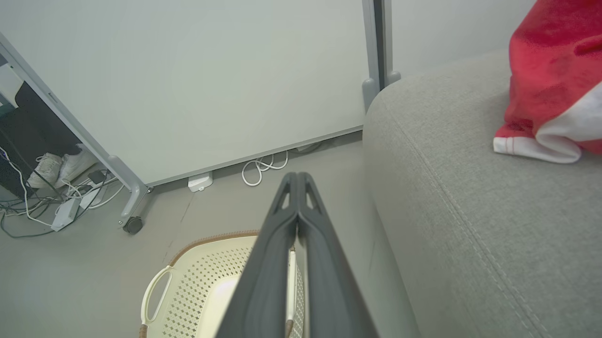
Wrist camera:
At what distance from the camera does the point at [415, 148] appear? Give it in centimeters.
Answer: 29.4 centimeters
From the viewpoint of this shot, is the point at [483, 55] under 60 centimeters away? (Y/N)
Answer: Y
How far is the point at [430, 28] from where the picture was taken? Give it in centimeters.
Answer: 63.1 centimeters
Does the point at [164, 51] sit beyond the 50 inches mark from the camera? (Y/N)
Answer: N
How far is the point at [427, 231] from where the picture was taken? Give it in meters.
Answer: 0.243 meters
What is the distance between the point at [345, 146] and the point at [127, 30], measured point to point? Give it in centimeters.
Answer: 75.5 centimeters
